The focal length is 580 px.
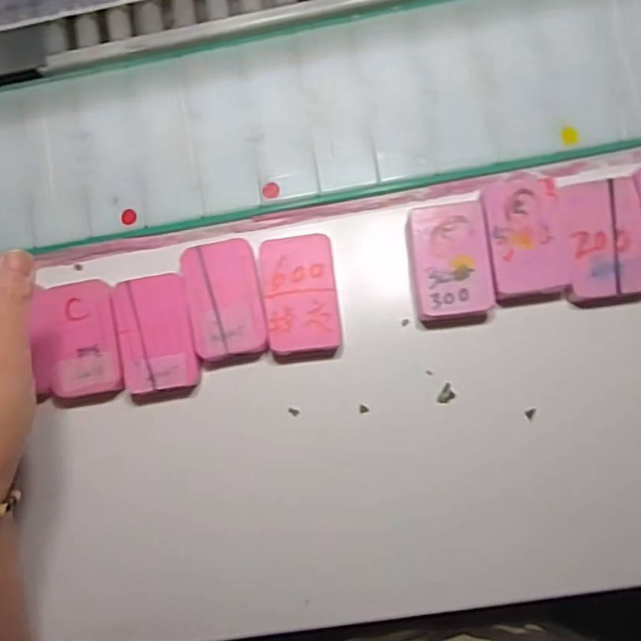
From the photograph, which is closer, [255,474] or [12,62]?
[255,474]

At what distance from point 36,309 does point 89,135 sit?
0.123 metres

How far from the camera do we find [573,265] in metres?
0.359

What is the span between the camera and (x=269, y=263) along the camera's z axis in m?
0.359

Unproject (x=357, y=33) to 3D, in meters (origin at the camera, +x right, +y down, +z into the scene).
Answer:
(0.023, -0.187, 0.393)

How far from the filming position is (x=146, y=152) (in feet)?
1.250

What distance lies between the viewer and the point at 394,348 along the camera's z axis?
1.204ft

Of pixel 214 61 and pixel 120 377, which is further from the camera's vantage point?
pixel 214 61

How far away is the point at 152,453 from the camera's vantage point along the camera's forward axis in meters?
0.356

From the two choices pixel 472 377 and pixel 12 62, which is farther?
pixel 12 62

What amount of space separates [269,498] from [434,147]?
0.801 feet

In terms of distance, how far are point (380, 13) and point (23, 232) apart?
0.276 metres

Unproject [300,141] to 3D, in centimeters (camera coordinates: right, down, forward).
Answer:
(-1.4, -11.5, 38.1)

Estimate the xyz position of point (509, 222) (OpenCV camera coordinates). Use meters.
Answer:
(0.113, -0.058, 0.360)

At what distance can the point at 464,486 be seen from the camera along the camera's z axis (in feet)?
1.157

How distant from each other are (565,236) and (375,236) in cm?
11.3

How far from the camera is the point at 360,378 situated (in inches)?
14.36

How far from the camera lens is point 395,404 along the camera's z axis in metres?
0.363

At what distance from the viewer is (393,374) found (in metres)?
0.365

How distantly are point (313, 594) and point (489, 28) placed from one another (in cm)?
37.3

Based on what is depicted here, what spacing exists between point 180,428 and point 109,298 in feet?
0.308
